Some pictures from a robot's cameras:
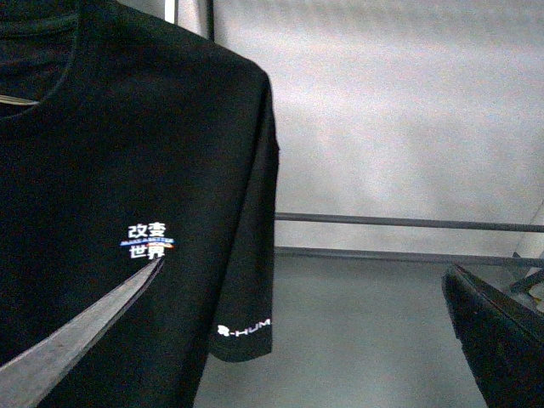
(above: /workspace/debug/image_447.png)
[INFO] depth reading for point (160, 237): 339 millimeters
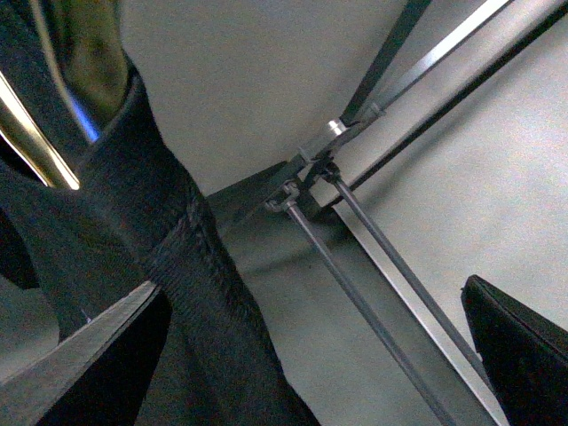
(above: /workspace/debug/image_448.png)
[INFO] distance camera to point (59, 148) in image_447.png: 259 millimeters
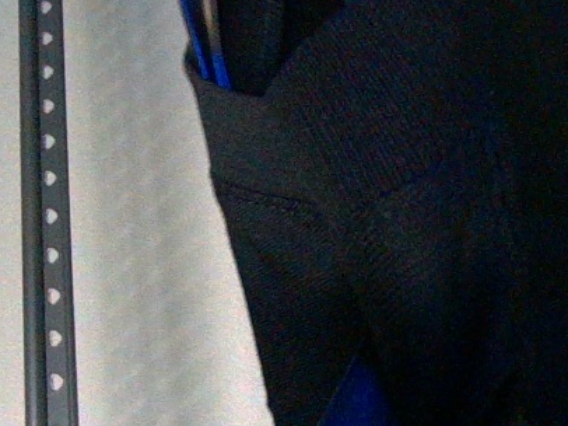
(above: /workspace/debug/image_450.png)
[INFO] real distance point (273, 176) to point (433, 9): 35 millimeters
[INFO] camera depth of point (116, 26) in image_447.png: 242 millimeters
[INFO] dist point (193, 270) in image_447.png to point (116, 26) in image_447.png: 225 millimeters
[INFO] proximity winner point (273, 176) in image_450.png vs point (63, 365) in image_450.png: Point (273, 176) in image_450.png
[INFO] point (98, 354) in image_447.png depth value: 67 millimeters
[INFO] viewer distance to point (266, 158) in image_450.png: 89 millimeters
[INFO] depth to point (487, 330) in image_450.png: 72 millimeters
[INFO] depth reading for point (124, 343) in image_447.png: 76 millimeters
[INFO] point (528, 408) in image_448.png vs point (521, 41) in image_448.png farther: Point (521, 41) in image_448.png
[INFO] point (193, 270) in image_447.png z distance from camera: 349 millimeters
